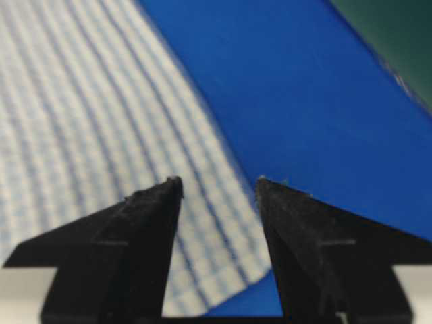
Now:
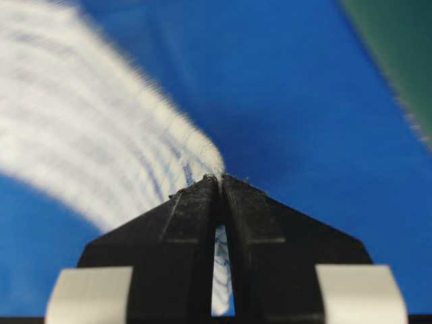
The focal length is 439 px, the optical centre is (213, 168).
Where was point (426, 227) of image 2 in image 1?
out of view
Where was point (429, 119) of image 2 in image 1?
[424, 78]
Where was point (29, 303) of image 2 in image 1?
out of view
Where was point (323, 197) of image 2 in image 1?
[313, 169]
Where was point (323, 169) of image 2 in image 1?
[311, 139]
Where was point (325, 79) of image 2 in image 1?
[306, 49]
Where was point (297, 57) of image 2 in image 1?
[274, 30]
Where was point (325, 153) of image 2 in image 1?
[311, 123]
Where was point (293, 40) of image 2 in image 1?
[269, 14]
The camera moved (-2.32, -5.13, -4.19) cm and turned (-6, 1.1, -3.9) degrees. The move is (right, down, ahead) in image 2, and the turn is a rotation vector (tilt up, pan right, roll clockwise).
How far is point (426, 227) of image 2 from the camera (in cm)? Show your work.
In image 1: out of view, so can't triangulate
Estimated depth: about 34.6 cm
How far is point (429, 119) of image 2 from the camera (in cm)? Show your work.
In image 1: (424, 78)
Lens distortion: small
Without the rotation = (424, 78) rotated by (6, -1.1, 3.9) degrees = (426, 45)
Disparity in y = 45 - 119 = -74 px
Pixels from centre = 45 - 168 = -123 px
Depth = (focal length * move down - pixels from centre * move ahead) / disparity = (439 * (-5.13) - (-123) * (-4.19)) / (-74) = (-2252.07 - 515.37) / (-74) = -2767.44 / (-74) = 37.4 cm
